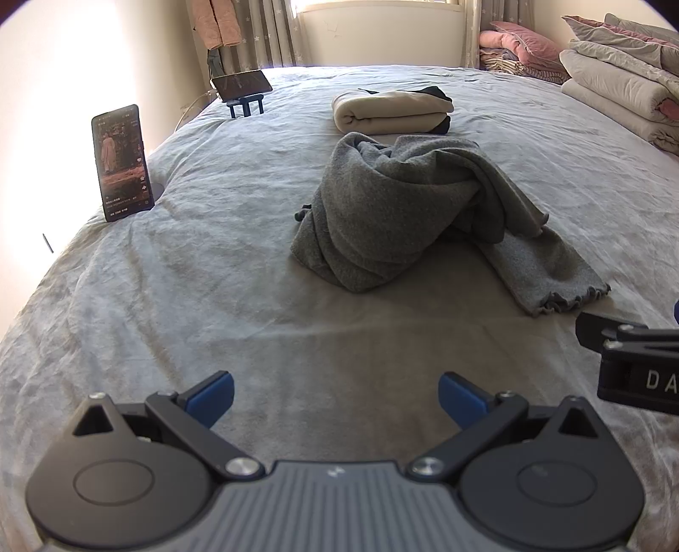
[INFO] shallower of the spot at pixel (229, 310) and the spot at pixel (341, 136): The spot at pixel (229, 310)
[INFO] shallower of the spot at pixel (595, 207) and the spot at pixel (485, 347): The spot at pixel (485, 347)
[INFO] shallower of the spot at pixel (363, 137) and the spot at pixel (526, 318): The spot at pixel (526, 318)
[INFO] camera depth of the spot at pixel (332, 162): 23.4 centimetres
[INFO] Distance (the spot at pixel (595, 207), the spot at pixel (526, 318)): 24.0 centimetres
